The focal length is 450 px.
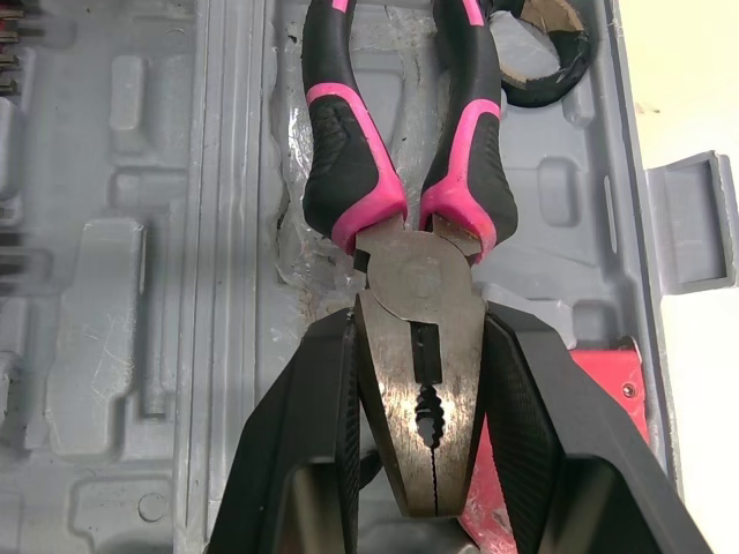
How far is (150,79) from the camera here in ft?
0.517

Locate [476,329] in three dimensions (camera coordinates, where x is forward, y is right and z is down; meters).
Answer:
(0.086, 0.020, 0.010)

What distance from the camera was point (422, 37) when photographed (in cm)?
16.8

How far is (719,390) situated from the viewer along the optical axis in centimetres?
16.4

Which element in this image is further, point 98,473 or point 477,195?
point 98,473

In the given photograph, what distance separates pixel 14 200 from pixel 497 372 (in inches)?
5.88

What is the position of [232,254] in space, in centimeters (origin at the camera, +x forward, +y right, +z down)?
(14.0, -4.4, -0.7)

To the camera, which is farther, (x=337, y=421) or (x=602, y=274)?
(x=602, y=274)

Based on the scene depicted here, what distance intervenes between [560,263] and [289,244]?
93mm

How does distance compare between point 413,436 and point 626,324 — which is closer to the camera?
point 413,436

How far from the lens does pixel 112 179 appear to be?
14.9cm

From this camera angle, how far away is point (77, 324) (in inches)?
5.33

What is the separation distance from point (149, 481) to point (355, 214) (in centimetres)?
9.9

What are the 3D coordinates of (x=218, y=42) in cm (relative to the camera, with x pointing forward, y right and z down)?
(15.3, -5.3, -8.1)

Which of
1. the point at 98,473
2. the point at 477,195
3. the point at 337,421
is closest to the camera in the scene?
the point at 337,421

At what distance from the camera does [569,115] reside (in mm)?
167

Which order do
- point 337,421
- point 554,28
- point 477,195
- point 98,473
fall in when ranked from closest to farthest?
point 337,421 → point 477,195 → point 98,473 → point 554,28

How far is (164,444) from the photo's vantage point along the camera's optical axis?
129 millimetres

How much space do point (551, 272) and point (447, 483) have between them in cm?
9.9

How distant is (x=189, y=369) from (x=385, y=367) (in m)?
0.077

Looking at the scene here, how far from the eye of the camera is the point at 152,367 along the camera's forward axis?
0.435 feet

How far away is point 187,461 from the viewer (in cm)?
12.8
